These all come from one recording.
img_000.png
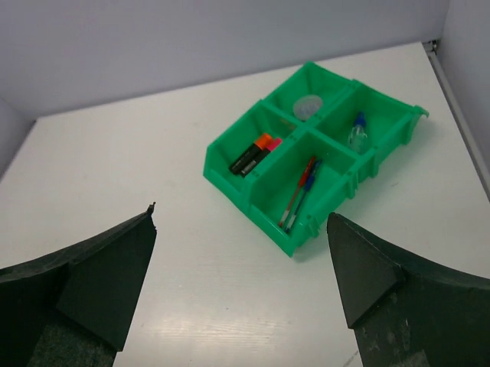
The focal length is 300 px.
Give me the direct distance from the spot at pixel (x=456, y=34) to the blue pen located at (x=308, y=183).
42.2 cm.
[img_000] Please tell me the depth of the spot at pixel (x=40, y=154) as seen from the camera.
82.0 cm.
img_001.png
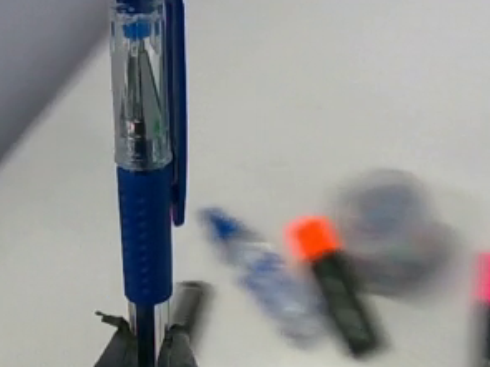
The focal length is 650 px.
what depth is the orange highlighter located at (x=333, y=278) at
42.4 cm.
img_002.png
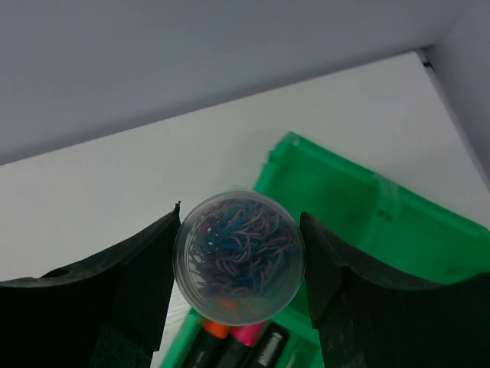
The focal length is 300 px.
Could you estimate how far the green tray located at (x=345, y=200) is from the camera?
35.9 cm.
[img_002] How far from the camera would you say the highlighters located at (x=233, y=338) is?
30.4 cm.
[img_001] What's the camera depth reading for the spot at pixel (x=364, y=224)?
40.1 cm.
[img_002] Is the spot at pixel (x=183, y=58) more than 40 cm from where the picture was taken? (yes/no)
No.
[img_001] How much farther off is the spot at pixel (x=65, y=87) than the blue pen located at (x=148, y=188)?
60.0 cm.
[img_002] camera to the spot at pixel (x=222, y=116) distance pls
39.1 cm.
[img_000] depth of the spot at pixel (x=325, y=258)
46.2 cm.
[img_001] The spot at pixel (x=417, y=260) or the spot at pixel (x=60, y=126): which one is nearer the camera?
The spot at pixel (x=417, y=260).
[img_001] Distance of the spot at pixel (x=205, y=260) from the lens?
49.7 cm.
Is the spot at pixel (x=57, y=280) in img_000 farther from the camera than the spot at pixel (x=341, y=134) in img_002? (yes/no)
No.
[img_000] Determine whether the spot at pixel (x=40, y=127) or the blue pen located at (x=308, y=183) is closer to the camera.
The blue pen located at (x=308, y=183).
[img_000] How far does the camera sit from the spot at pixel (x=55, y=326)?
7.5 cm.
